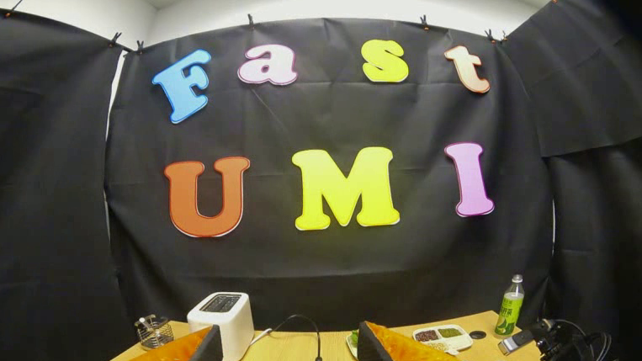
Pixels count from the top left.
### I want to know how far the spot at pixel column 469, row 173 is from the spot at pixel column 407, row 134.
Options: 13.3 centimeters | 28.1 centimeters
28.1 centimeters

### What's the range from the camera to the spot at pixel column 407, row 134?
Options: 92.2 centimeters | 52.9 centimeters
92.2 centimeters

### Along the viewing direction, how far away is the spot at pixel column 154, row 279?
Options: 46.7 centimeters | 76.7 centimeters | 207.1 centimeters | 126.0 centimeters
76.7 centimeters

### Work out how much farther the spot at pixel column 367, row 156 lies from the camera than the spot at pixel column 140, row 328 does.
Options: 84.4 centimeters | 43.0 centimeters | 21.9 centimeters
43.0 centimeters

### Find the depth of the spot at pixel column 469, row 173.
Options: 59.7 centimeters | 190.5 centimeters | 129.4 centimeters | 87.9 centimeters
87.9 centimeters

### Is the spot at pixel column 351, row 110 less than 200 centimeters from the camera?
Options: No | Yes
Yes

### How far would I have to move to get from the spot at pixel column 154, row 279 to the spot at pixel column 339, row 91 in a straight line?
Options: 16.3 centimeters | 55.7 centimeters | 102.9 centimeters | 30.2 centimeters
102.9 centimeters

